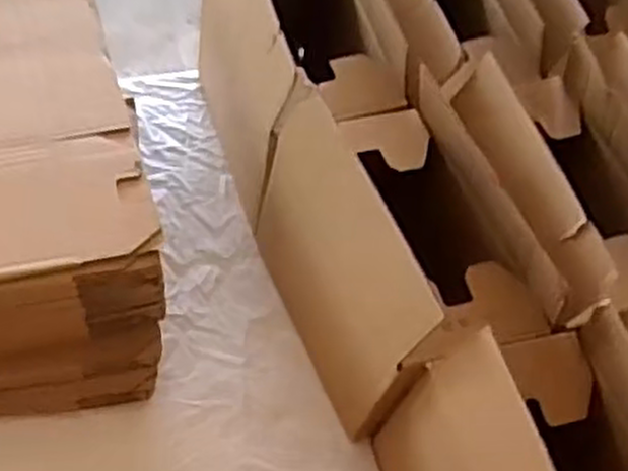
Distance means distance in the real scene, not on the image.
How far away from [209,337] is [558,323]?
12.05 inches

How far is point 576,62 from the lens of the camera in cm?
75.8

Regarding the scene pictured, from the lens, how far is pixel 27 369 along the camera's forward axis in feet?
2.160

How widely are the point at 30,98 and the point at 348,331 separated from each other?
1.081 feet

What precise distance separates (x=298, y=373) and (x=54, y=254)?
0.255 m

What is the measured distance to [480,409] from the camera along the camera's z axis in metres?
0.540

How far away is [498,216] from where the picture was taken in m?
0.646

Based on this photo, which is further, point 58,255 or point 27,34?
point 27,34

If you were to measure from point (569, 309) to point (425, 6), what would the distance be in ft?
0.940

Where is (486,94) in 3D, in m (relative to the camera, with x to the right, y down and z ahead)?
(0.137, -0.112, 0.694)

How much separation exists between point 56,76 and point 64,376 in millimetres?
259

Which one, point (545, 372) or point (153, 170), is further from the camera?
point (153, 170)

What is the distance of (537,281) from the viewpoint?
24.37 inches

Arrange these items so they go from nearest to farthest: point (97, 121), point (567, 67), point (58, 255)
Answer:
1. point (58, 255)
2. point (97, 121)
3. point (567, 67)

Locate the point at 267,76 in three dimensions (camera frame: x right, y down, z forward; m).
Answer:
(-0.042, -0.133, 0.700)

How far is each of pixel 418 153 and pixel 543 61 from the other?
18.2cm

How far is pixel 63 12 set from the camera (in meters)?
0.751

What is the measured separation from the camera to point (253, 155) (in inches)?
30.14

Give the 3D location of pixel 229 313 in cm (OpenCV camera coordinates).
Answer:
(-8.2, 7.6, 77.2)

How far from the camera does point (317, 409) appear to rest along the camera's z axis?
0.729m

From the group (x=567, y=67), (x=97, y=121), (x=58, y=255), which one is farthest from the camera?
(x=567, y=67)

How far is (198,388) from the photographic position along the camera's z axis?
0.721m

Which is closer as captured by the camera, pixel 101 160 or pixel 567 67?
pixel 101 160
